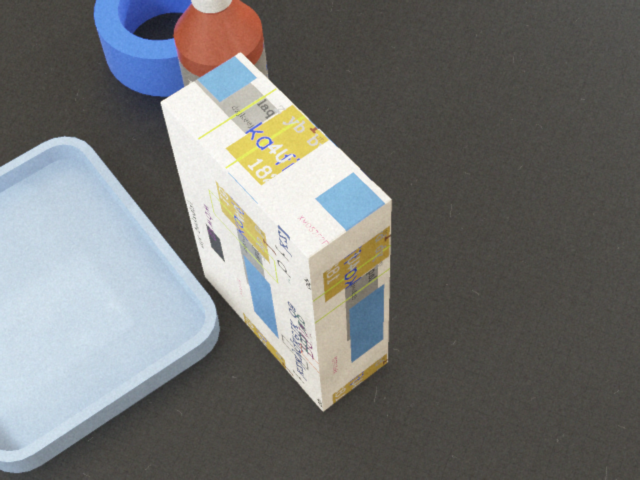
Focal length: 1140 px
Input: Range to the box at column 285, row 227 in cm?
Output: 63.7
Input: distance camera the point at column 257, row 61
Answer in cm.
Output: 85.7
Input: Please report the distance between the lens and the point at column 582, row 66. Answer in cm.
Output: 96.5
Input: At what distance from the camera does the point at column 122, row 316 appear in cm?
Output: 85.2
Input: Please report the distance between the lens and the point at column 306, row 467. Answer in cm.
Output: 78.7
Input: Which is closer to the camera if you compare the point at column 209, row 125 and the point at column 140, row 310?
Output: point at column 209, row 125
